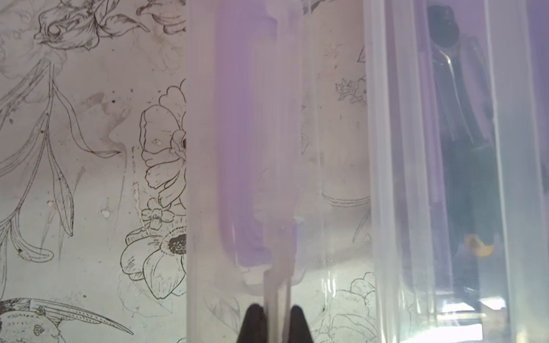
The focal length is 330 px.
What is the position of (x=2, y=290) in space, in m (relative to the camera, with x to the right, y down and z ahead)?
(-0.212, 0.086, 0.265)

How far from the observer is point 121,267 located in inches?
10.67

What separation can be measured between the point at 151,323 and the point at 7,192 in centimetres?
15.1

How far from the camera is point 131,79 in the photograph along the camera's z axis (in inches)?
10.76

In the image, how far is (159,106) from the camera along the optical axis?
0.27m

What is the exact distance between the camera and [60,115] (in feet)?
0.88

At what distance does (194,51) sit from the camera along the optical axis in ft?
0.91

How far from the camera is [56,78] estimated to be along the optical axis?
269mm

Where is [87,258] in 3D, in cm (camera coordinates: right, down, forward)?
(-14.9, 6.4, 26.9)

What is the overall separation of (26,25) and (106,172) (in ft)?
0.45

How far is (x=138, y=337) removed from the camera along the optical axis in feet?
0.89

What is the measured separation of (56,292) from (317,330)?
0.21 meters

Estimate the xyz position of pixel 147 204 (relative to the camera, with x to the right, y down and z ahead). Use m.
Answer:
(-0.104, 0.025, 0.273)

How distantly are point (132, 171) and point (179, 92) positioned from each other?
0.07 meters

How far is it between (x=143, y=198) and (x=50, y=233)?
0.249 feet

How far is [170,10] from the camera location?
0.905 feet

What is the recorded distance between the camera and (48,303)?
0.877ft

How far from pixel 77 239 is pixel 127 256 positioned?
0.04m
